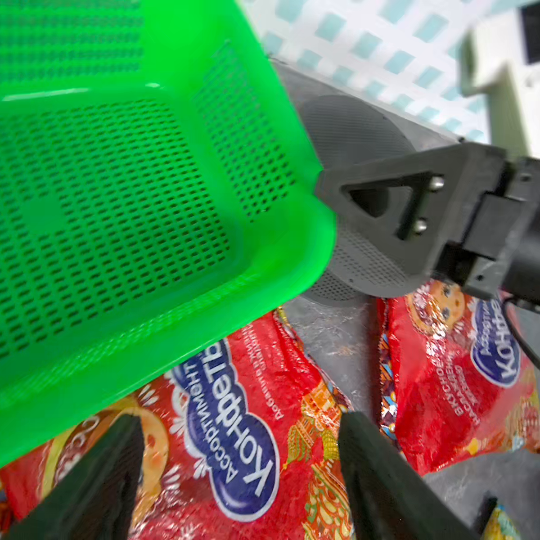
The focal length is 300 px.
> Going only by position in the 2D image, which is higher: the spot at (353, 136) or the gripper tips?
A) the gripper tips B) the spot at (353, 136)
B
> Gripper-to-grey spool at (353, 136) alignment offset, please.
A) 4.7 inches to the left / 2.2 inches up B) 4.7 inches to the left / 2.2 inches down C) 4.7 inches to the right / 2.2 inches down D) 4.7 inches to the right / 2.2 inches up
D
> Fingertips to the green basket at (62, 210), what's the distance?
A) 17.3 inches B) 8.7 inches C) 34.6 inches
B
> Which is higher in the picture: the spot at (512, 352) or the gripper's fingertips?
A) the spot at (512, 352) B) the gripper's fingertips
A
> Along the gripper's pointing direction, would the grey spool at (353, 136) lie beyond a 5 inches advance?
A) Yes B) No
A
